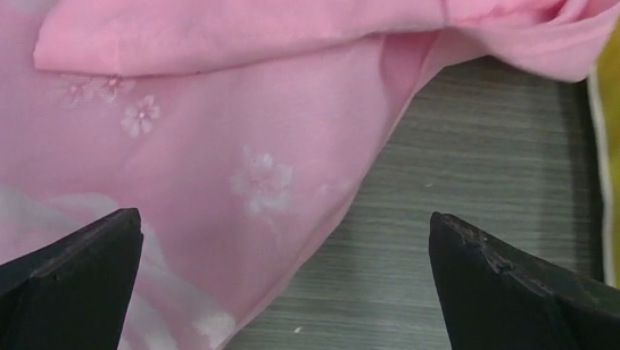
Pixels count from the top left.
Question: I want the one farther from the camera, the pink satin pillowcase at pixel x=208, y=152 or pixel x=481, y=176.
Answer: pixel x=481, y=176

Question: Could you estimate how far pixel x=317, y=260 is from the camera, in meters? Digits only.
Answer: 0.232

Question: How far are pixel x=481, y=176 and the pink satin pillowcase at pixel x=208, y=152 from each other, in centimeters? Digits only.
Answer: 14.3

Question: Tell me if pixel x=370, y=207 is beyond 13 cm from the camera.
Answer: yep

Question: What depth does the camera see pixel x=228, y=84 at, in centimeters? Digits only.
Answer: 18.2

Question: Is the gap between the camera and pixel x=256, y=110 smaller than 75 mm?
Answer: nope

